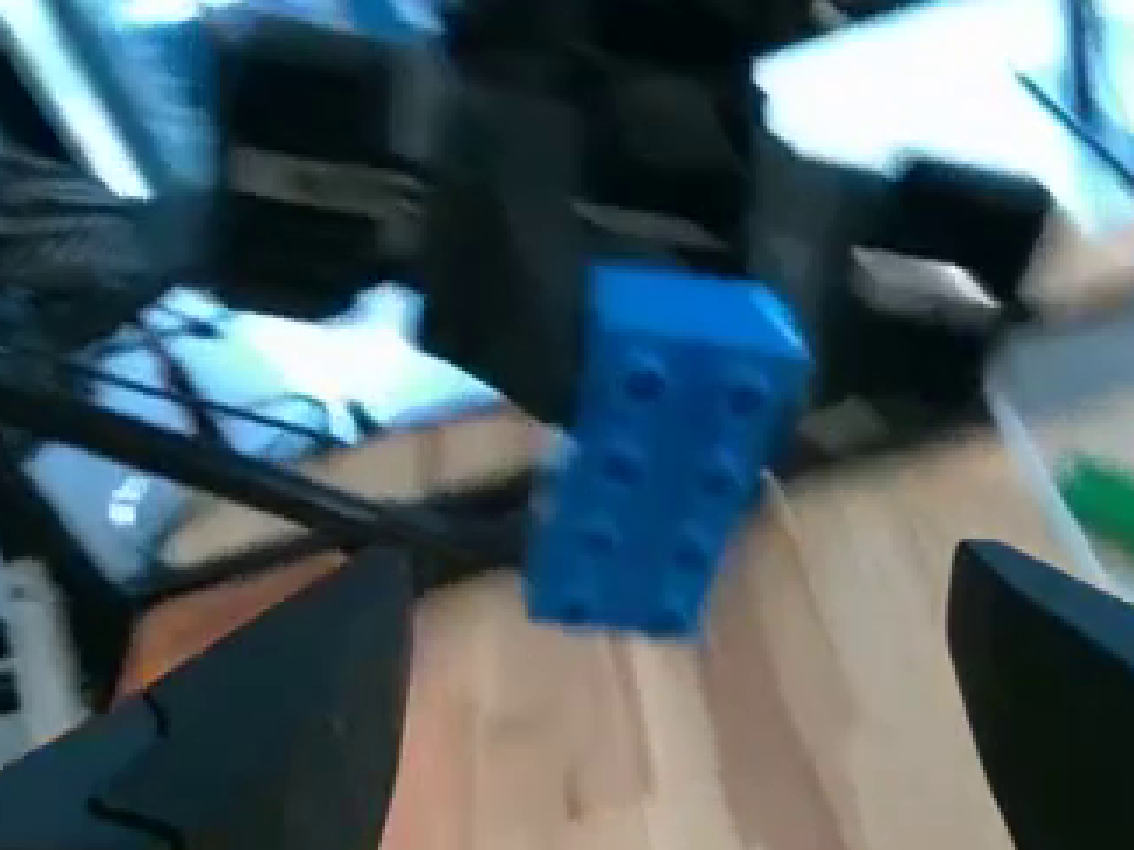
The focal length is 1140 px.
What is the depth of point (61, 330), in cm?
172.1
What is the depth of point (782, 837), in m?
0.495
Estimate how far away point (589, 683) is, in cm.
59.7
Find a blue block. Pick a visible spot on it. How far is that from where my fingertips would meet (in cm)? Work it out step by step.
Where the fingertips would meet: pixel (694, 588), depth ≈ 10.9 cm
Blue block: pixel (698, 369), depth ≈ 17.5 cm
Forward = object depth - fingertip depth = 17.5 - 10.9 = 6.6 cm
Right of the fingertips ≈ 0.7 cm
Down from the fingertips ≈ -2.3 cm
Distance = √(forward² + right² + down²) = √(6.6² + 0.7² + (-2.3)²) = 7.0 cm
